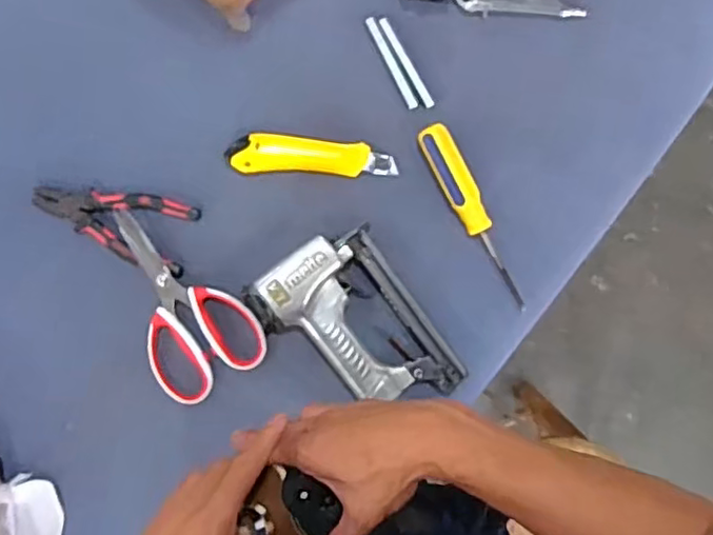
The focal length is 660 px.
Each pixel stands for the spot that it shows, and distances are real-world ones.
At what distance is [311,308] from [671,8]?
0.47 m

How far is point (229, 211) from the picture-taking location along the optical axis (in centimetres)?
64.1

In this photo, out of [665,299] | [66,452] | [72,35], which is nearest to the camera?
[66,452]

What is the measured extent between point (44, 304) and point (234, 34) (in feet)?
1.07

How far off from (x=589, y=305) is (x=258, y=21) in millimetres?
1060

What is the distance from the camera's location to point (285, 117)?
662 mm

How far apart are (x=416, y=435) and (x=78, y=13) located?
0.56 meters

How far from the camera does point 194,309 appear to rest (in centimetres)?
62.7

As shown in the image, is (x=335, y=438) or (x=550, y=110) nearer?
(x=335, y=438)

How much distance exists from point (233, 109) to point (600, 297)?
106.1cm

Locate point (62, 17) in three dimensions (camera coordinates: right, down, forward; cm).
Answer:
(-30.4, -25.9, 68.0)

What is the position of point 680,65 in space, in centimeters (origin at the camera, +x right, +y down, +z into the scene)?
(33.1, -20.6, 67.1)

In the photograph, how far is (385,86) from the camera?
0.66m

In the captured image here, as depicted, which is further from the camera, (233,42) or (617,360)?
(617,360)

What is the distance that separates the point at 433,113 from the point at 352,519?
15.85 inches

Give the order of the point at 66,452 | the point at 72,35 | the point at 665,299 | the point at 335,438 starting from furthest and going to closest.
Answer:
the point at 665,299
the point at 72,35
the point at 66,452
the point at 335,438

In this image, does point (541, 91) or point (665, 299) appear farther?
point (665, 299)

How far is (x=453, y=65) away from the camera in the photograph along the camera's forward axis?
665 mm

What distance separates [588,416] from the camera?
145.0 cm

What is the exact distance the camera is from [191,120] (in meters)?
0.66

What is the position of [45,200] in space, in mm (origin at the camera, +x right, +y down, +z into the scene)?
(-297, -64, 629)

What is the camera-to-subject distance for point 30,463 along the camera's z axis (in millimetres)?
614

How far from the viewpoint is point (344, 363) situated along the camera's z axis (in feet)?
2.03
